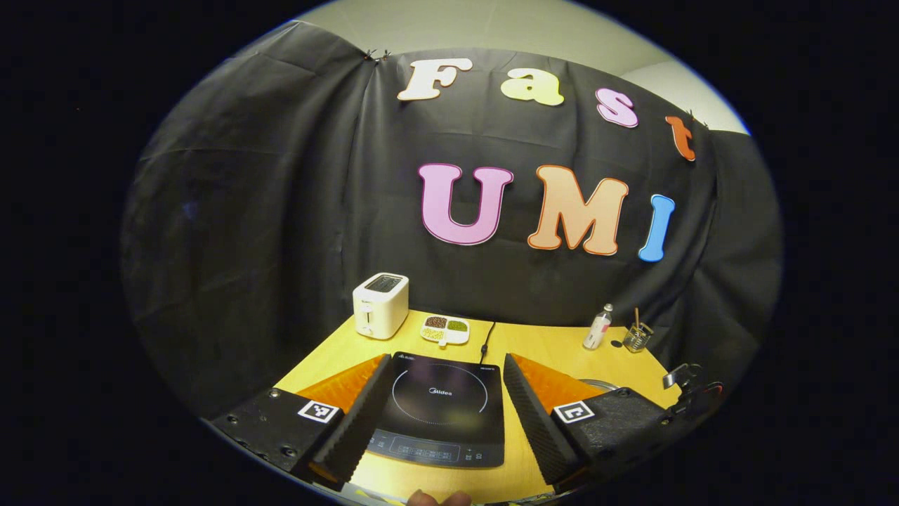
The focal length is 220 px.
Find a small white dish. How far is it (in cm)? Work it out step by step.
Position in the image: (445, 329)
Edge pixels: (421, 328), (469, 334)
Apparent size = sqrt((469 - 421)^2 + (334 - 328)^2) = 48 px
True size: about 15.7 cm
Distance = focal length * true size / apparent size = 220 * 15.7 / 48 = 72.0 cm
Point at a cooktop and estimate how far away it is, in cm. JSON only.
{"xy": [443, 414], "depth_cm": 32.3}
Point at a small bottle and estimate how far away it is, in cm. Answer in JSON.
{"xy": [598, 327], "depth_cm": 57.6}
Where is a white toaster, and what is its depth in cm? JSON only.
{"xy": [380, 305], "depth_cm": 57.2}
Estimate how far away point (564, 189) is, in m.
0.606
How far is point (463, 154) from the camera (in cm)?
65.3
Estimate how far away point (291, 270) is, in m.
0.607
